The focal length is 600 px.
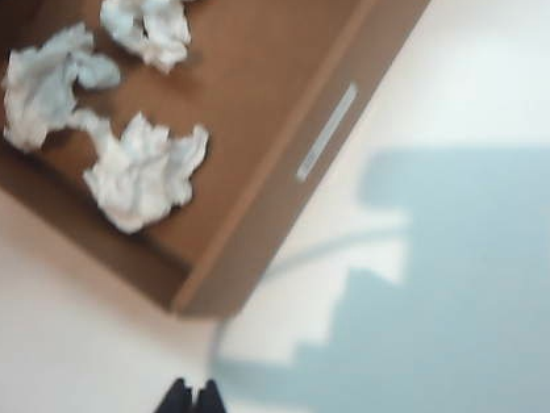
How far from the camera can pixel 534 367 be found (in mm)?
230

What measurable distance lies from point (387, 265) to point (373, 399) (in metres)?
0.05

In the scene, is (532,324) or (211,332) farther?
(211,332)

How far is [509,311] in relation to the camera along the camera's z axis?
235mm

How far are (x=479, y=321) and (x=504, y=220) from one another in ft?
0.13

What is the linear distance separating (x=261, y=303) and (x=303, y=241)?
0.03m

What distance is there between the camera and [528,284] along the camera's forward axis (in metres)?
0.23

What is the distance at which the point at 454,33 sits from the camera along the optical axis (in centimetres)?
25.7

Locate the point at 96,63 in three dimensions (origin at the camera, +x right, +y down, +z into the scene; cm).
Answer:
(-9.0, -7.2, 29.6)

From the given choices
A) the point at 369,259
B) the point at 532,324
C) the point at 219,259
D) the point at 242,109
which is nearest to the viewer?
the point at 219,259

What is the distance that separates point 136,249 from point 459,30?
0.17m

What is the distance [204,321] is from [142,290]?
0.06 m

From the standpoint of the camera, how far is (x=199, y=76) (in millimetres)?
287

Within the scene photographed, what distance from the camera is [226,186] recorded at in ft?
0.90

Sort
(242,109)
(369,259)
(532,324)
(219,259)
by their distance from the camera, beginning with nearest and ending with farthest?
(219,259), (532,324), (369,259), (242,109)

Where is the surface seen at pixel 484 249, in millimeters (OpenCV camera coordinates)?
(82, 17, 241)

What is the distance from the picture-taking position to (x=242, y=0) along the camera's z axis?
0.942ft

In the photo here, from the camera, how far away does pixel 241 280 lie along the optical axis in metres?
0.24

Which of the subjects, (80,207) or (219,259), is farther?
(80,207)

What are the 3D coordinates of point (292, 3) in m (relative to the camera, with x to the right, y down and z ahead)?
(0.008, -0.096, 0.279)

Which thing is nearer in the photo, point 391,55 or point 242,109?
point 391,55

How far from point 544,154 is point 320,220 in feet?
0.30

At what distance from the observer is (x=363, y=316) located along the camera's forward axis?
0.25 metres
